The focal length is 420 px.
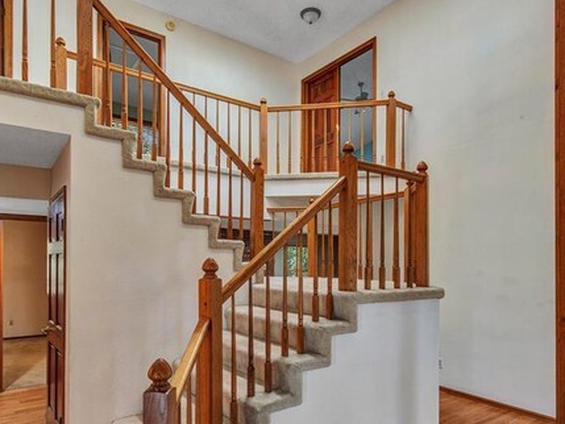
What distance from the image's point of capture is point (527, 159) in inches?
152

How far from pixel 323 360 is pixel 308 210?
875 millimetres

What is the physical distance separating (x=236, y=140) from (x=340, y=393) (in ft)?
14.3

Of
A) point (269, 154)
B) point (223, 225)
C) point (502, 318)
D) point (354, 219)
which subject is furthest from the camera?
point (269, 154)

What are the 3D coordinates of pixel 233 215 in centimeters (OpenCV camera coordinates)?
(-56, 3, 481)

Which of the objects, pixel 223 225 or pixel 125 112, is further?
pixel 223 225

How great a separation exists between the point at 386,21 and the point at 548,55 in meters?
2.27

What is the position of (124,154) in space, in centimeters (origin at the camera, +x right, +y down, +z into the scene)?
(-111, -41, 292)

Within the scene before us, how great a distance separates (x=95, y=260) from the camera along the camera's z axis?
2.78 m

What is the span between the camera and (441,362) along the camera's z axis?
14.9ft

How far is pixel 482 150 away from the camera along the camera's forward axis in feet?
13.9

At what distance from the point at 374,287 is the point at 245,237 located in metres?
3.52

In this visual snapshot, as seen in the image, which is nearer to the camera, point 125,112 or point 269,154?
point 125,112

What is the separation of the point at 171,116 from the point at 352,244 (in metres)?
3.84

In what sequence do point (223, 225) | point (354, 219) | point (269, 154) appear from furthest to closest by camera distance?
point (269, 154) → point (223, 225) → point (354, 219)

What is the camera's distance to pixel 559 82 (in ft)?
5.64

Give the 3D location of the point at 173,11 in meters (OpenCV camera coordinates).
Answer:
(-1.50, -2.75, 5.63)

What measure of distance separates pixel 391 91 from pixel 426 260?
2.71 m

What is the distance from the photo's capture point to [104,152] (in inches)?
112

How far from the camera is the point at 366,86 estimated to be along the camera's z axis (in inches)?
246

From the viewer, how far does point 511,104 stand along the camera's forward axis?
13.1 feet

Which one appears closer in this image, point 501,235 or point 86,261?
point 86,261

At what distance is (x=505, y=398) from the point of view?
3.96 meters
